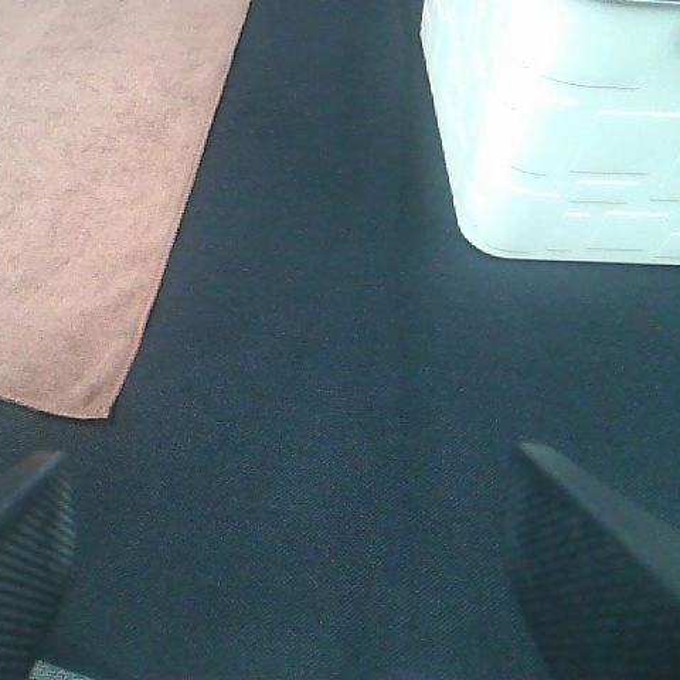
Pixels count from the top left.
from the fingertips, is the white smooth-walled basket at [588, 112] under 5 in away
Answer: No
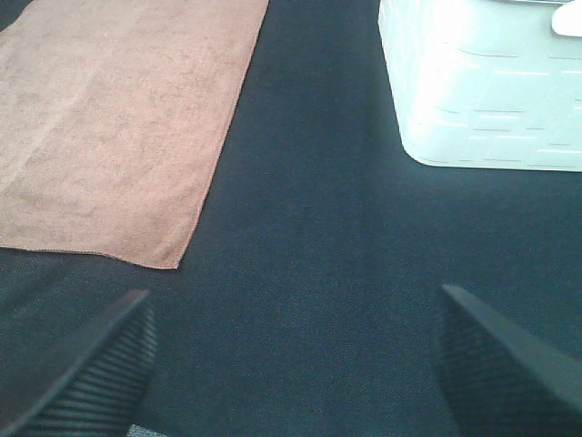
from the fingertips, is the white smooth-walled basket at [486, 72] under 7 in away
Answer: No
